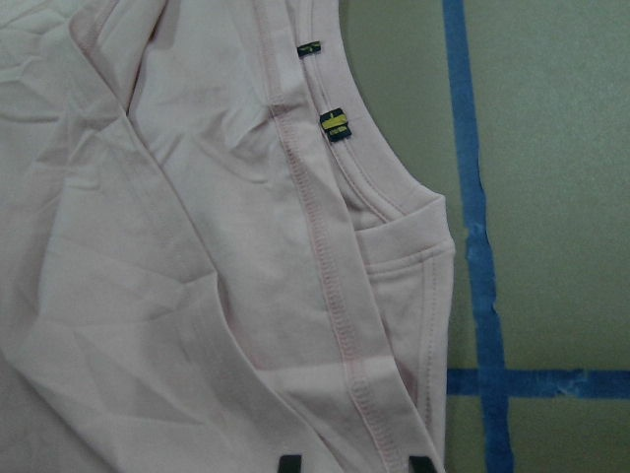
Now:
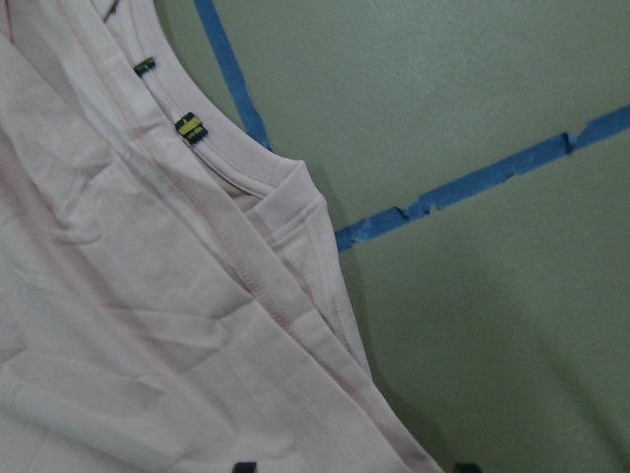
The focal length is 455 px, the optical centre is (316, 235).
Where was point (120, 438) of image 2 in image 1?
out of view
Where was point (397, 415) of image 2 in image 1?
out of view
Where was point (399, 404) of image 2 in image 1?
out of view
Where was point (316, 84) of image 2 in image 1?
[568, 182]
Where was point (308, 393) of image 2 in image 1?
out of view
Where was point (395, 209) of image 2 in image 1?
[628, 374]
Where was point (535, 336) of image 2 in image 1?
out of view
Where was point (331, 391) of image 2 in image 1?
out of view
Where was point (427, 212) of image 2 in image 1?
out of view
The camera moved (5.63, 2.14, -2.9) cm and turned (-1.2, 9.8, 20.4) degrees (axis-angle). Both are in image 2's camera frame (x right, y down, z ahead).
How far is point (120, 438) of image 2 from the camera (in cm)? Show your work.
In image 1: out of view, so can't triangulate
Depth by eye ≈ 20.9 cm
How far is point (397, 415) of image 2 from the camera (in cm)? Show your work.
In image 1: out of view, so can't triangulate
Depth by eye ≈ 19.2 cm
